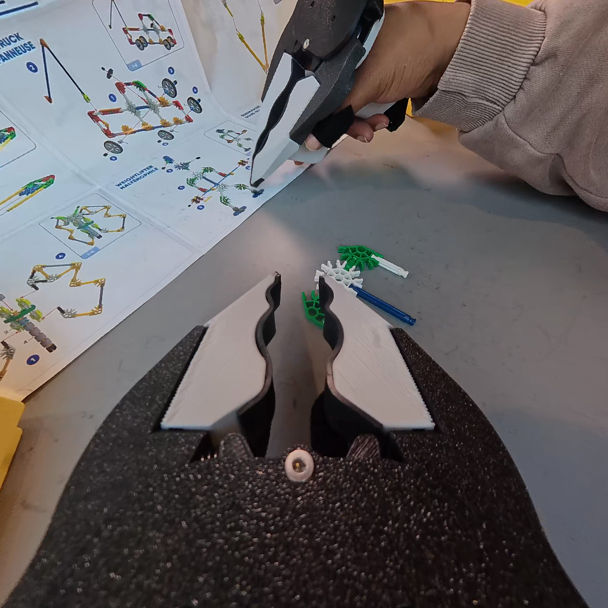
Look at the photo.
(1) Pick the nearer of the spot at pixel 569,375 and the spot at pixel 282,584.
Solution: The spot at pixel 282,584.
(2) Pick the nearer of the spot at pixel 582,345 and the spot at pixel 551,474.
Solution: The spot at pixel 551,474.
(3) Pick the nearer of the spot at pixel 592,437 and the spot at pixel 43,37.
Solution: The spot at pixel 592,437.
